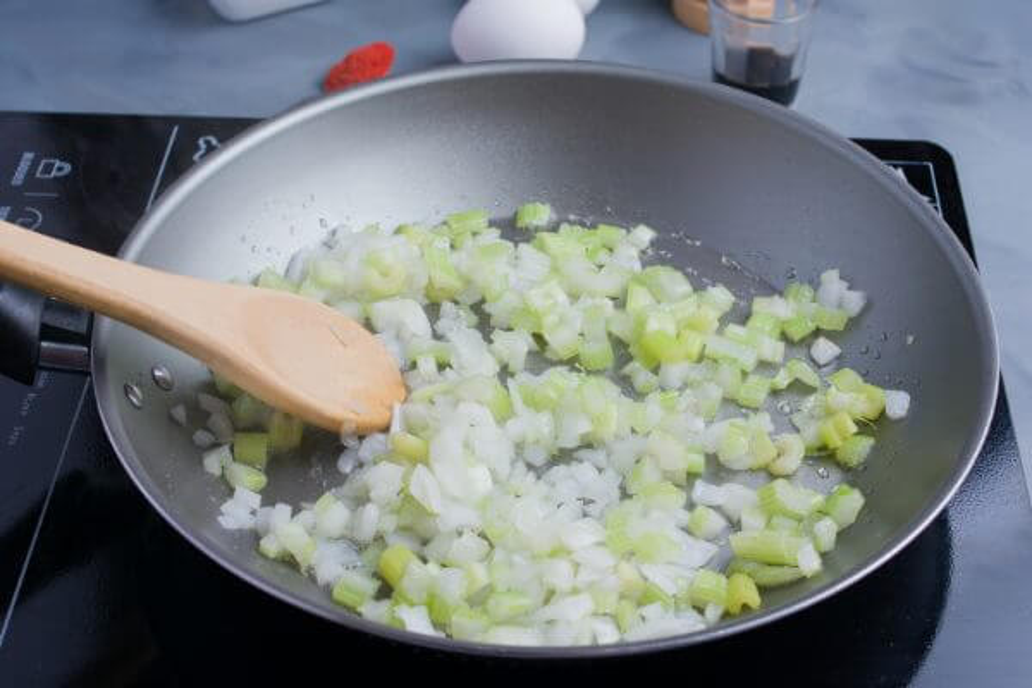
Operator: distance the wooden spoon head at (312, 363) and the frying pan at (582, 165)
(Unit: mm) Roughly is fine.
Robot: 150 mm
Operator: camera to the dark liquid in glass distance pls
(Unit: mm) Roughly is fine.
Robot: 777 mm
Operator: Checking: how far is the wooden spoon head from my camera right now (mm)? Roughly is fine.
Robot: 645 mm
